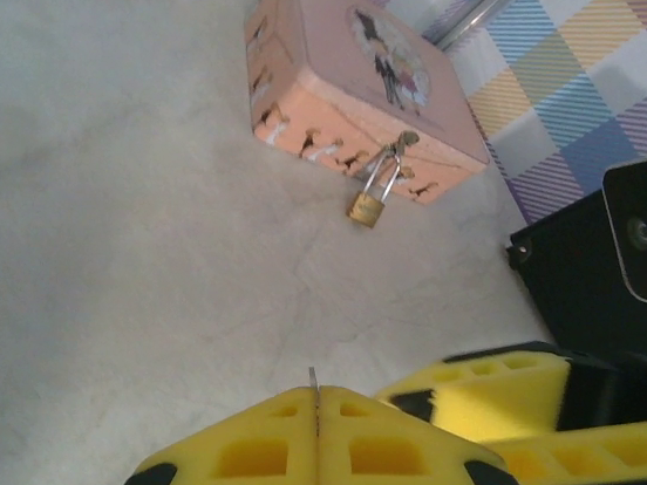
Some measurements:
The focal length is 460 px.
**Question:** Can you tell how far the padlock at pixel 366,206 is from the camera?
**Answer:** roughly 42.7 cm

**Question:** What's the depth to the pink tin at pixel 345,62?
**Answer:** roughly 38.8 cm

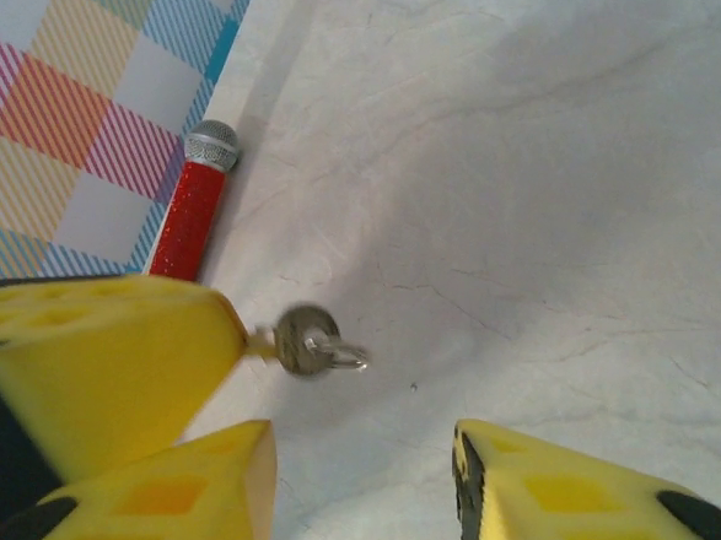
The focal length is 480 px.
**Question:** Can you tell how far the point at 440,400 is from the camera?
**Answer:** roughly 26.6 cm

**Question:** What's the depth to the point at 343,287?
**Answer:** roughly 33.4 cm

